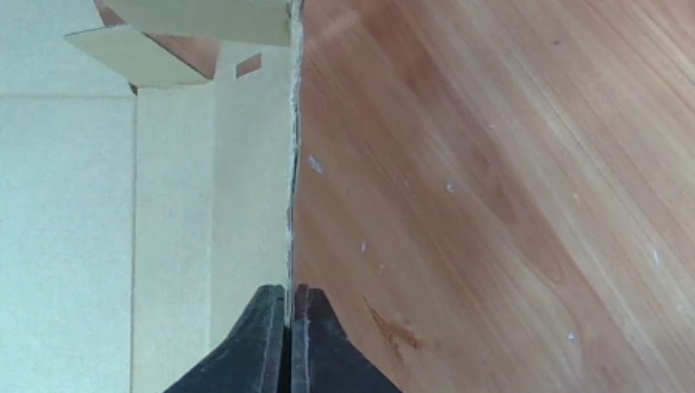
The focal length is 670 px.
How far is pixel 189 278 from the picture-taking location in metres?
0.276

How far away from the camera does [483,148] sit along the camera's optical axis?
25.7 cm

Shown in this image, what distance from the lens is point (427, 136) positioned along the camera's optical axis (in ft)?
0.859

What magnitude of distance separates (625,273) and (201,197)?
0.541 feet

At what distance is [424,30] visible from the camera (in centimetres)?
26.4

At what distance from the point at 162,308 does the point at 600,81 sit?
0.630 ft

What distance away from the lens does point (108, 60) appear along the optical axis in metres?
0.276

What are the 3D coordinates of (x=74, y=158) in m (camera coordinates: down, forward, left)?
(-0.017, 0.281, 0.119)

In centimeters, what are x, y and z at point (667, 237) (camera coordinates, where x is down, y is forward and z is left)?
(1.5, 24.4, -11.1)

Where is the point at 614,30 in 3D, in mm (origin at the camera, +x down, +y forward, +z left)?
(-59, 251, -95)

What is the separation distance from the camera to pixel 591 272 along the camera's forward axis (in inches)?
9.77

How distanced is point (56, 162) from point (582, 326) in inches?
8.75

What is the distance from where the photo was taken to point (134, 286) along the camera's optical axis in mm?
277

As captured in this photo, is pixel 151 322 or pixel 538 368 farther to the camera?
pixel 151 322

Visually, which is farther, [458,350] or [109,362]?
[109,362]

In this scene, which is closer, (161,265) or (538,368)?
(538,368)

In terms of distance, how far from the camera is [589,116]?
25.1cm

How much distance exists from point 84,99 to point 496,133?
17.1cm

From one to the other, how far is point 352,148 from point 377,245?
0.039 m

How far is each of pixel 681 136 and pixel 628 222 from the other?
34 millimetres

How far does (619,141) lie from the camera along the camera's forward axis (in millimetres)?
249
